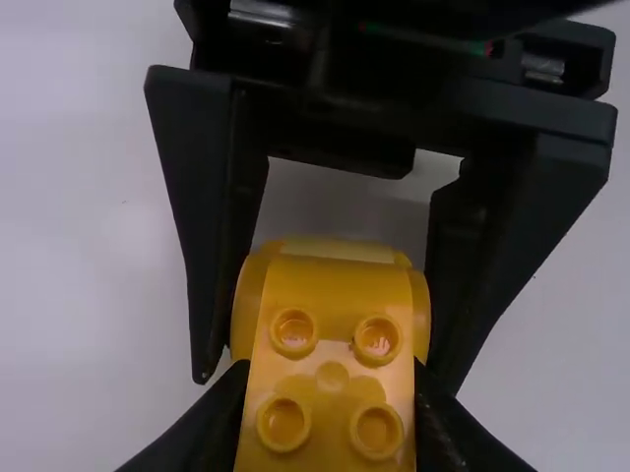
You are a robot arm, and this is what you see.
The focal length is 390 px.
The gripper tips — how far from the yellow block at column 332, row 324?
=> about 0.8 inches
